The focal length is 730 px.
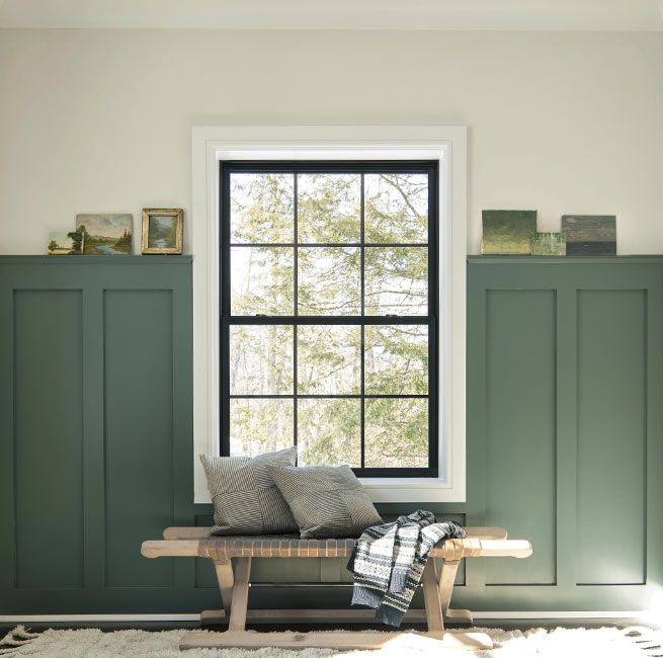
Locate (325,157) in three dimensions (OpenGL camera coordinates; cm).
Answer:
(-3, 89, -378)

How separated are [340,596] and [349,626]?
0.18m

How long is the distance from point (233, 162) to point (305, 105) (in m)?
0.49

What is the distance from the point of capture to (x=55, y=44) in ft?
12.0

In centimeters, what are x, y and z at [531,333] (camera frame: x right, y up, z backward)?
(102, -2, -368)

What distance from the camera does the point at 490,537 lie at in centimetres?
346

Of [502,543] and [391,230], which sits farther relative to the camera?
[391,230]

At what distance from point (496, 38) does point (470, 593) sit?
281 centimetres

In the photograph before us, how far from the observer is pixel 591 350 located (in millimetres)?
3682

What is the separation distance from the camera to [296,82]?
3.66 metres

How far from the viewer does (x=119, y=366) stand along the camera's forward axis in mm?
3656

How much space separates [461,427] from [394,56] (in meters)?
1.91

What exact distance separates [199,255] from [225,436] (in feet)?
3.19

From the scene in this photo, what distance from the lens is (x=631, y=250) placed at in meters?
3.69

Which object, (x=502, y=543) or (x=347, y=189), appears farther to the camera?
(x=347, y=189)

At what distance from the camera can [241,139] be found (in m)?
3.63

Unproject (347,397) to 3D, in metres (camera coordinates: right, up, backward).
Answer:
(0.09, -0.37, -3.89)

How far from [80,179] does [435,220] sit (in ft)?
6.05

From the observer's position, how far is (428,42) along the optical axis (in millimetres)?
3670

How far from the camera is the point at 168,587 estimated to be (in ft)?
12.0
